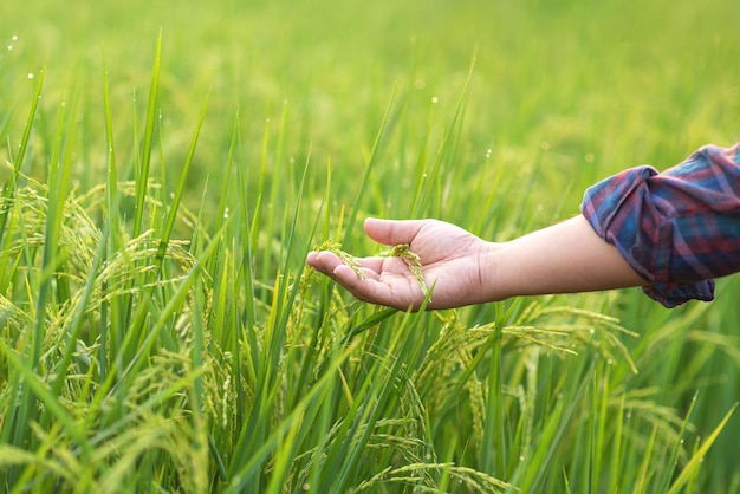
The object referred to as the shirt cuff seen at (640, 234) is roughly 14 cm long.
